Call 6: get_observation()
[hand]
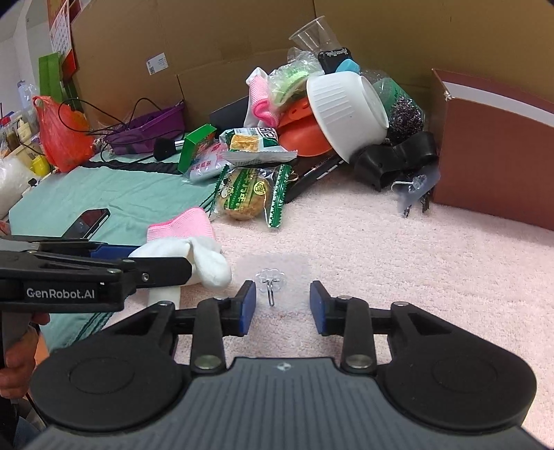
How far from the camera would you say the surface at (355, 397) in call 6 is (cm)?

4.4 cm

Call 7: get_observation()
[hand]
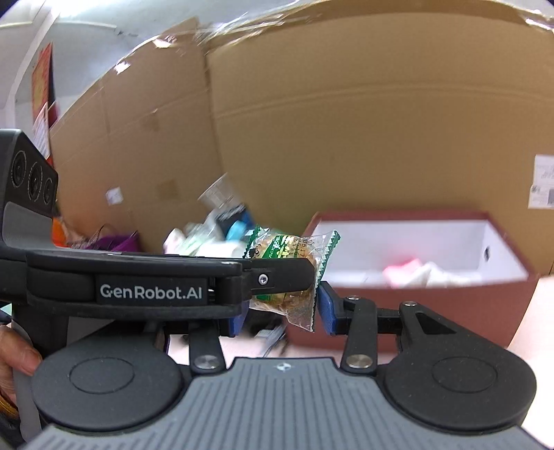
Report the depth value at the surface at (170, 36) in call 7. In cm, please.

39.9 cm

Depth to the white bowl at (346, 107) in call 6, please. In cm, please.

22.7 cm

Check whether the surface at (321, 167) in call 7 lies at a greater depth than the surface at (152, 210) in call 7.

No

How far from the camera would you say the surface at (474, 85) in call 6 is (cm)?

25.5 cm

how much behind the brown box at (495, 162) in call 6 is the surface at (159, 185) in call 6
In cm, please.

20.5 cm

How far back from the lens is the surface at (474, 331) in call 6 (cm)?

12.5 cm

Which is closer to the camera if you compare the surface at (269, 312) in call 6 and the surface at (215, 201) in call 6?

The surface at (269, 312) in call 6

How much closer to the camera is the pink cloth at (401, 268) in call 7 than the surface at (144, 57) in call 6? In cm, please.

11.4 cm

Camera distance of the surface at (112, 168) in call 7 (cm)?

59.9 cm

